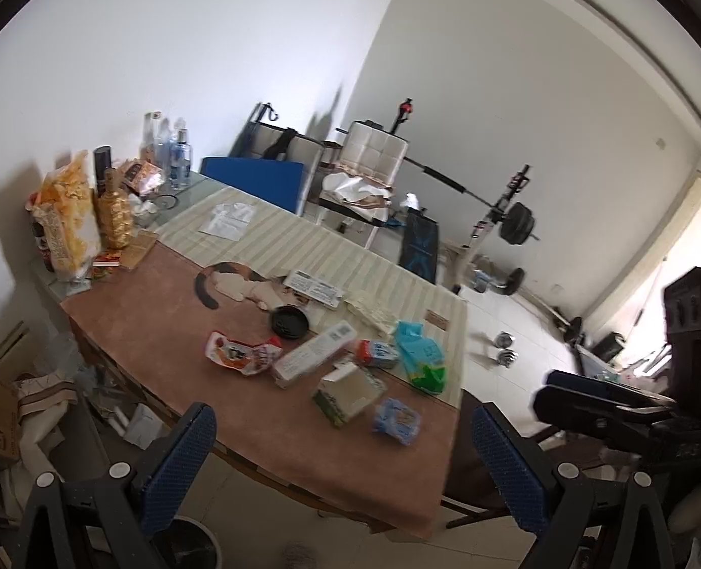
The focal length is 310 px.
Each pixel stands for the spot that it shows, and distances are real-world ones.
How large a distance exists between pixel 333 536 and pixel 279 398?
801 millimetres

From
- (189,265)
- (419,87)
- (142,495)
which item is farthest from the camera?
(419,87)

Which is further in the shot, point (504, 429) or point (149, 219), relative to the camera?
point (149, 219)

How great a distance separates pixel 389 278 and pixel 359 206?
96.8 cm

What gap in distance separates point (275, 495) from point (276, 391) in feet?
2.336

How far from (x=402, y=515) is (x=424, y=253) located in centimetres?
186.4

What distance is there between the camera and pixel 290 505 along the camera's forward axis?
92.6cm

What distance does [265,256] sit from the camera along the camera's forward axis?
0.803 meters

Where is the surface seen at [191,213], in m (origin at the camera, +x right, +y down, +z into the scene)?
(-0.470, -0.221, 0.825)

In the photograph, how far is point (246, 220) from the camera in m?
0.878

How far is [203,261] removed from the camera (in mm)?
717

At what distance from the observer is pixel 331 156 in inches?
87.00

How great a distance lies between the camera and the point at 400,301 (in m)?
0.855

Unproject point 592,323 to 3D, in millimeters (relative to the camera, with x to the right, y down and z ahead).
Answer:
(2566, 340, 2539)

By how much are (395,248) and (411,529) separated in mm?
2126

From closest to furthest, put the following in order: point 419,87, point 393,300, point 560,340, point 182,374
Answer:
point 182,374
point 393,300
point 419,87
point 560,340

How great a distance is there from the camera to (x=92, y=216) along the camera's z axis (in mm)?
532

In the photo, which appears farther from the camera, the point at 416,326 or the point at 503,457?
the point at 416,326

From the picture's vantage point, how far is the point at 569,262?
2.411 metres

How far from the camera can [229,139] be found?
1209 millimetres

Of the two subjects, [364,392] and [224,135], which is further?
[224,135]

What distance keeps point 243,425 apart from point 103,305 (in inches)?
16.20

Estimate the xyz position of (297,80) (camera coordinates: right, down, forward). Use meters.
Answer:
(-0.273, -1.111, 1.403)
